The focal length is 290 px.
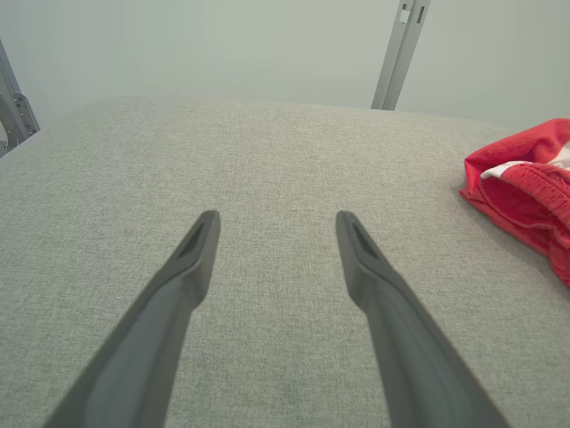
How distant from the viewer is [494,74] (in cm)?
75.7

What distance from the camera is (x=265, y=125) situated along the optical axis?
0.37 meters

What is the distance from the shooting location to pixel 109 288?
18.5 centimetres

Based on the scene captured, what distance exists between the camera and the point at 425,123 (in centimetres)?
43.3

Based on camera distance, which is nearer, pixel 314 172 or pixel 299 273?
pixel 299 273

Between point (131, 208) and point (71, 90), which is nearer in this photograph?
point (131, 208)

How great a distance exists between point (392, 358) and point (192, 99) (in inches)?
18.27

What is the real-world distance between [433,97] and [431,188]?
2.106 feet

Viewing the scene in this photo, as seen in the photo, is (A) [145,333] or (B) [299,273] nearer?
(A) [145,333]

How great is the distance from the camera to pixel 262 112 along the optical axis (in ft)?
1.34

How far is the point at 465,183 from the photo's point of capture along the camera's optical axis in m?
0.30

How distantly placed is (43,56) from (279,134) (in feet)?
2.46

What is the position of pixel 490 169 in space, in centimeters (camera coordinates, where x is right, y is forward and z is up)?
(17.3, 24.8, 3.8)

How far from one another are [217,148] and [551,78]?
3.117 ft

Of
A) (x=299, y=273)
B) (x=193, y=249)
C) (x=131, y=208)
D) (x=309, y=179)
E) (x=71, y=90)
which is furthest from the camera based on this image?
(x=71, y=90)

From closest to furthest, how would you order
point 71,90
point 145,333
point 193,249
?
point 145,333 < point 193,249 < point 71,90

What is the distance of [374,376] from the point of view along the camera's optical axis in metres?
0.17

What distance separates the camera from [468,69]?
2.454 ft

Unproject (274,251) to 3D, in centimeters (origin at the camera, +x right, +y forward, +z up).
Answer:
(-0.8, 21.9, -2.8)

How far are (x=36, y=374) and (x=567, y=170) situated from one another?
1.222 ft

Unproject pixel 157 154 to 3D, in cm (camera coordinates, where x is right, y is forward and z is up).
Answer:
(-13.7, 29.9, 6.4)

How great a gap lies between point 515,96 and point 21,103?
1.36 meters

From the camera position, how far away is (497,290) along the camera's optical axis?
21.5 centimetres
